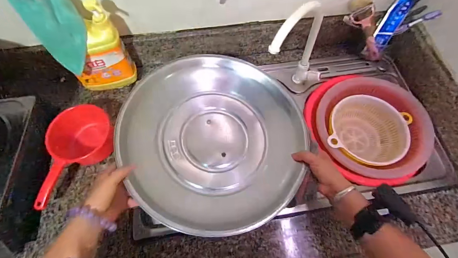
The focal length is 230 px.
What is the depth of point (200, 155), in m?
0.484
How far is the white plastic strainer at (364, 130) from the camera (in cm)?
65.3
